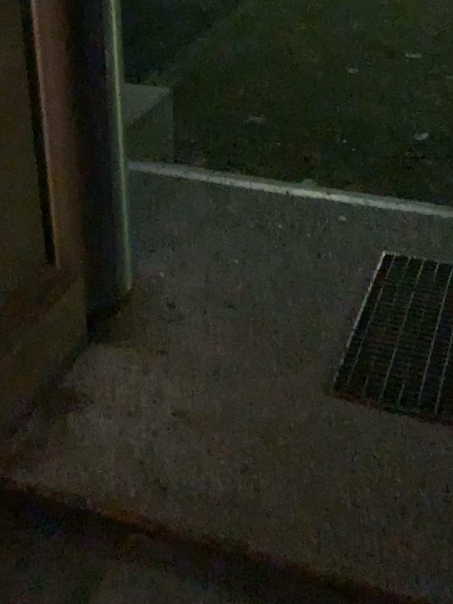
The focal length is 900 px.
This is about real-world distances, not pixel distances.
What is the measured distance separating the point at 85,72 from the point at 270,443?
0.92 m

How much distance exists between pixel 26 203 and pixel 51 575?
2.58 feet

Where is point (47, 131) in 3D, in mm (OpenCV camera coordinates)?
(-393, -374, 1938)

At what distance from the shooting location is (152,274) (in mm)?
2567

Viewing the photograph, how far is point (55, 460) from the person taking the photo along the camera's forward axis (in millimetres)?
1883

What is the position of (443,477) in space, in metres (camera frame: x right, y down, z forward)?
(0.44, 0.35, 1.86)

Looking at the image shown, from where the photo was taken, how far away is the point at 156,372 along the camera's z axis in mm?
2169

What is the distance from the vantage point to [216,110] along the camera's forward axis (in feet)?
15.6

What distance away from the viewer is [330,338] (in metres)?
2.32

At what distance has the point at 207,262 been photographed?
263cm

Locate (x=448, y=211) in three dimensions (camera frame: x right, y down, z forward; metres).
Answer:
(0.70, -0.29, 2.88)

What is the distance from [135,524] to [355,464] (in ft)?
1.53

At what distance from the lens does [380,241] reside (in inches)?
108

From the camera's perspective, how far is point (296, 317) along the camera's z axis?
7.87 feet

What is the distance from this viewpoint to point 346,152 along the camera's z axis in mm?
4370
